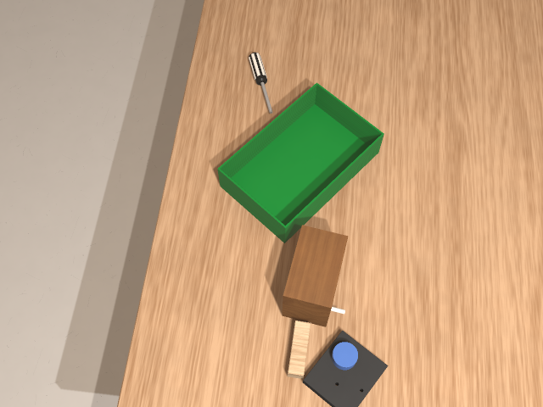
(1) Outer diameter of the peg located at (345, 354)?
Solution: 3.4 centimetres
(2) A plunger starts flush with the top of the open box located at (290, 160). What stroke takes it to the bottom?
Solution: 5.5 centimetres
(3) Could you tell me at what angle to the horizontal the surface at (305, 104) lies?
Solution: 90°
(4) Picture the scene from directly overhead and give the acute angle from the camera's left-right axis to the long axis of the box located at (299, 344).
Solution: 81°
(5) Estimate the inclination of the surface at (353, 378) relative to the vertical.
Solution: 90°
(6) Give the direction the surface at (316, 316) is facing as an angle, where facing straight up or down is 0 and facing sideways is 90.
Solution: 90°
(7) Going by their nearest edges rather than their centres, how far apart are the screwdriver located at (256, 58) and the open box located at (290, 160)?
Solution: 3.3 centimetres
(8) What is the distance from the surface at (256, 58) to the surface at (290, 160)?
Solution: 20.2 centimetres
